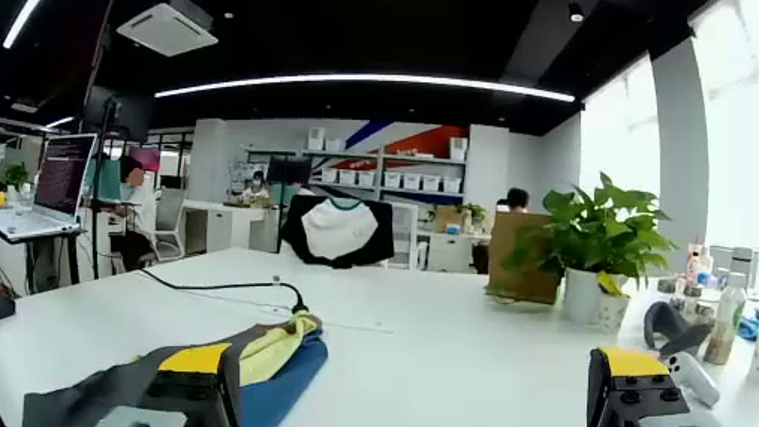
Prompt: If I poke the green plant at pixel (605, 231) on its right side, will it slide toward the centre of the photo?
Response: yes

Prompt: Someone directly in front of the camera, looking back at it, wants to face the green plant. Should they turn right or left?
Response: left

